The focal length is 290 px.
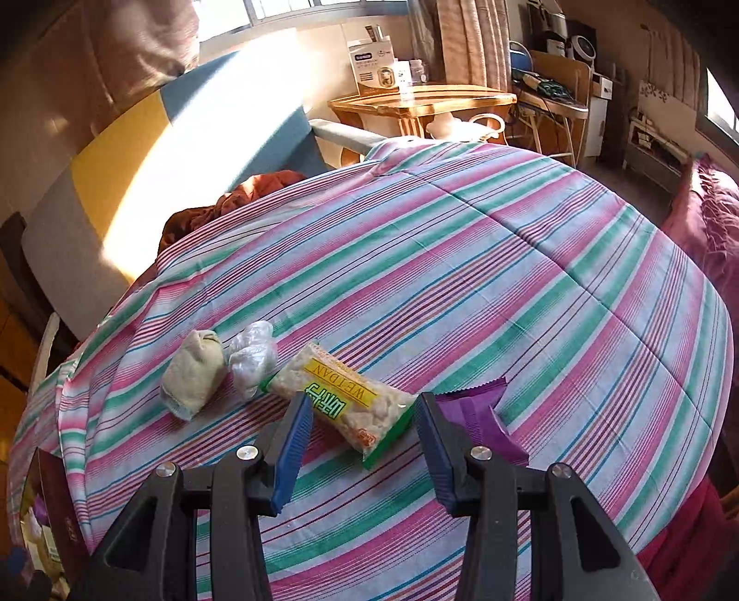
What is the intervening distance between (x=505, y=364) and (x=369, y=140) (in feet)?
1.819

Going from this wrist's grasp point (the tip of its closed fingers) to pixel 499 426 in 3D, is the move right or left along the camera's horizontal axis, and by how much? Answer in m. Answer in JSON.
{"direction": "right", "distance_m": 0.078}

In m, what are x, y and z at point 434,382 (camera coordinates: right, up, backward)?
(0.051, -0.043, -0.198)

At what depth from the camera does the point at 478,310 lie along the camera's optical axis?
0.227m

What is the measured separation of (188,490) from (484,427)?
14.7 cm

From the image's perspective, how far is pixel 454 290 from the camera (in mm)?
245

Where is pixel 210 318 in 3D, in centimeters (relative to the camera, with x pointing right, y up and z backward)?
(-17.1, 0.5, -28.6)

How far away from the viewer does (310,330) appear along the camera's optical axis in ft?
0.820

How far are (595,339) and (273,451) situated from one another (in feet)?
0.824

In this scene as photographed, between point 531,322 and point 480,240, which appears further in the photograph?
point 480,240

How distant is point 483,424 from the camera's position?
0.477 ft

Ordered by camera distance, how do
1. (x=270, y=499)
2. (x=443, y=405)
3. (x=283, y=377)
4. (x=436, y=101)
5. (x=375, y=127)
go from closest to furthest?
(x=270, y=499), (x=443, y=405), (x=283, y=377), (x=436, y=101), (x=375, y=127)

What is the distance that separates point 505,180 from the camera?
0.339m

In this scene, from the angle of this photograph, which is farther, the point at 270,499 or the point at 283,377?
the point at 283,377

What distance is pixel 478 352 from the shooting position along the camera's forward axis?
205 mm

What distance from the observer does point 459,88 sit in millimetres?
740

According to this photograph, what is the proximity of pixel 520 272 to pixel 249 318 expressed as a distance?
0.893 ft

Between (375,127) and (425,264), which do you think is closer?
(425,264)

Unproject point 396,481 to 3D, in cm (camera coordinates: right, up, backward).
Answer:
(2.2, -10.2, -16.2)

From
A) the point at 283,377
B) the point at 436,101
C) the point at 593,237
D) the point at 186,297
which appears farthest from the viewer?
the point at 436,101

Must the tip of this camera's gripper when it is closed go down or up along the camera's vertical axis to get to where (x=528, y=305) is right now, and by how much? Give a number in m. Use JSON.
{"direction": "up", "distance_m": 0.052}

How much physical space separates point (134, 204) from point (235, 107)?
1.352 ft

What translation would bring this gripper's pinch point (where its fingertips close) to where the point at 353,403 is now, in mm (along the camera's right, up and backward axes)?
(-8, -15, -47)

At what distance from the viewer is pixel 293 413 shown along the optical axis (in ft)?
0.333

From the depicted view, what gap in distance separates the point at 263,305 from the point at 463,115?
0.886 metres

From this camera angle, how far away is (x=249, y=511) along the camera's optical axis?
0.055 metres

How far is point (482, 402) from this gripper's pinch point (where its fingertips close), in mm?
77
